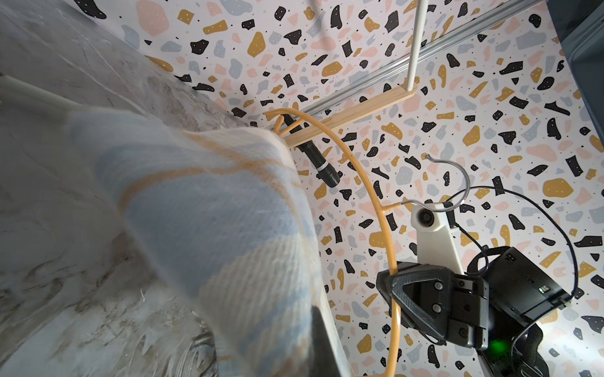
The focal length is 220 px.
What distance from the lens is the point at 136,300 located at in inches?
10.62

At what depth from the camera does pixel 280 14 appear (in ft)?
1.535

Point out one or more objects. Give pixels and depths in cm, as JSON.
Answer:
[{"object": "bent grey metal hook", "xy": [468, 185], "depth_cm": 48.8}]

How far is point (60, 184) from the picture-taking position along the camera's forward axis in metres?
0.247

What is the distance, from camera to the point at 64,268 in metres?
0.219

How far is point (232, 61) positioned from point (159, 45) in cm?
14.8

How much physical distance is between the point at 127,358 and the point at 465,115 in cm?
92.0

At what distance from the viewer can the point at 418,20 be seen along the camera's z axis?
0.976 feet

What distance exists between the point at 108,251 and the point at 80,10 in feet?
1.191

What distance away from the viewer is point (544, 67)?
64.5cm

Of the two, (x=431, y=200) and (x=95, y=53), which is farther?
(x=431, y=200)

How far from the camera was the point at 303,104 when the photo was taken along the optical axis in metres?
0.779

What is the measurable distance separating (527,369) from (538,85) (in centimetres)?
74.3

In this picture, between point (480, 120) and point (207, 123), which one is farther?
point (480, 120)

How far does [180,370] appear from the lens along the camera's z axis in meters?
0.292

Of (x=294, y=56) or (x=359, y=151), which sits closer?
(x=294, y=56)

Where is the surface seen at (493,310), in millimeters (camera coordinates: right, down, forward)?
(234, 140, 268)

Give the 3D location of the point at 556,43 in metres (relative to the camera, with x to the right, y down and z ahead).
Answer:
(0.722, -0.387, 0.639)
